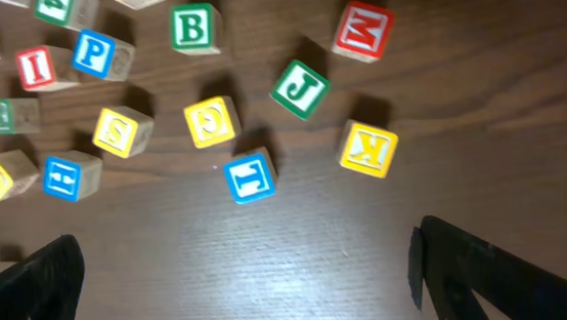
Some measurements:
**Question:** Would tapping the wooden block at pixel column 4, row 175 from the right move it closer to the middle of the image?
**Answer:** no

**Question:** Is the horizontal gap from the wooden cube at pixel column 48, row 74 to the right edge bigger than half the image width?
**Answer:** yes

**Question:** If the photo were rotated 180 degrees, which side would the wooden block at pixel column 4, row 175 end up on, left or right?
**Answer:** right

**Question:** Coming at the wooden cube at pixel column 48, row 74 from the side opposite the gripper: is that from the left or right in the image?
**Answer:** left

